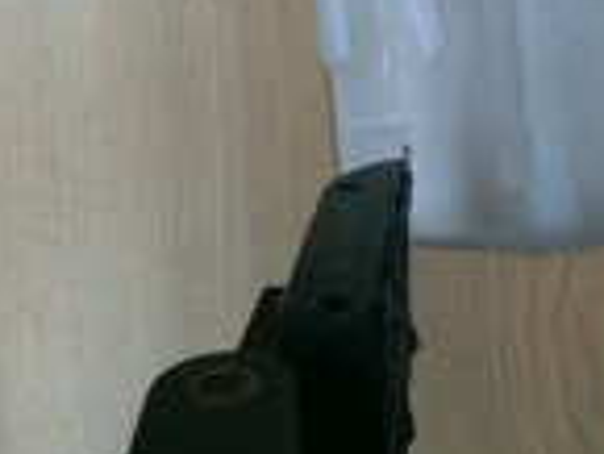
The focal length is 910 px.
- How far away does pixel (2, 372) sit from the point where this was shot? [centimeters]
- About 19.5 centimeters.
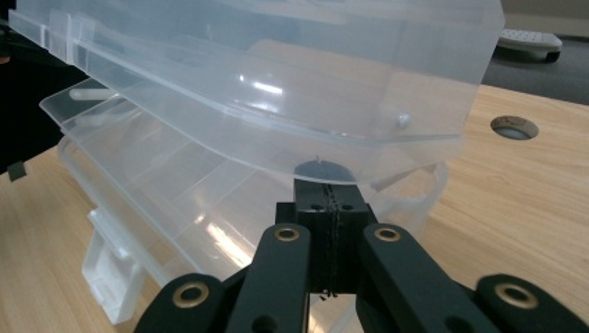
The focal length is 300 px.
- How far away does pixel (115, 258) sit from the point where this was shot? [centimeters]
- About 21.9 centimeters.
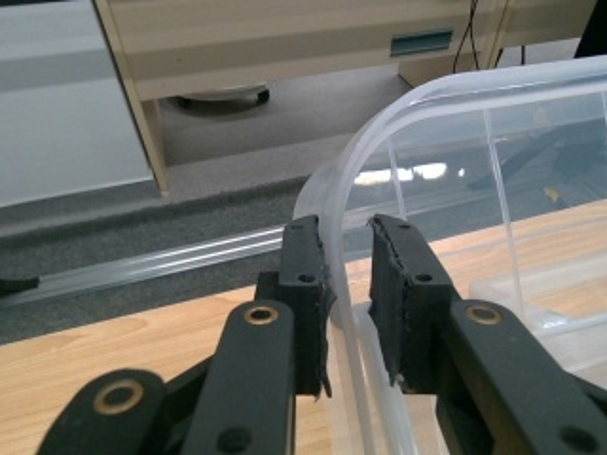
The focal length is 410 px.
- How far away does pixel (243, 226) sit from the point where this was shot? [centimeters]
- About 127.7 centimeters.
